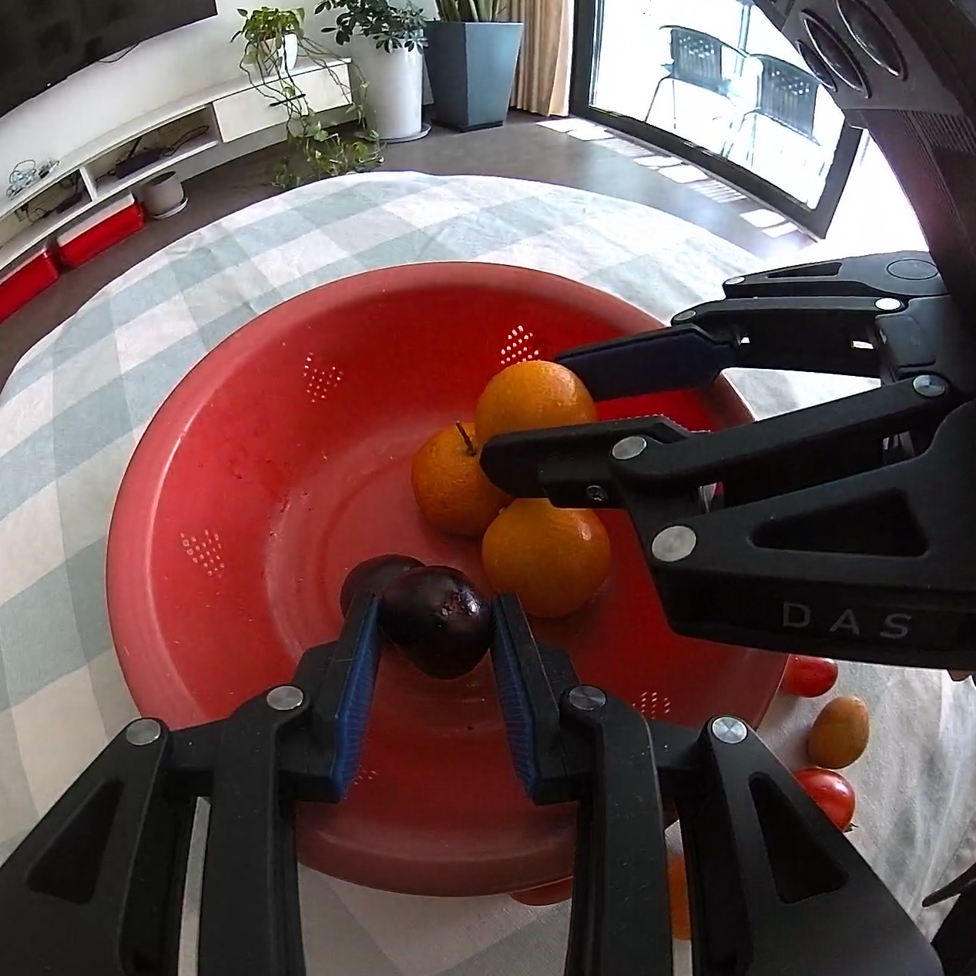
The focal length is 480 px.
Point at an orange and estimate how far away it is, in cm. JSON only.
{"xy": [548, 554], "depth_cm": 12.8}
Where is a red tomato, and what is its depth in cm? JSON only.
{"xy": [809, 675], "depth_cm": 12.0}
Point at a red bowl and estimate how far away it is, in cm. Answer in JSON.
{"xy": [270, 474], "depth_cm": 16.8}
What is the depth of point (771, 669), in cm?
8.4
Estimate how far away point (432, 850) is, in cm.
7.2
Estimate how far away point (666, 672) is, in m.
0.111
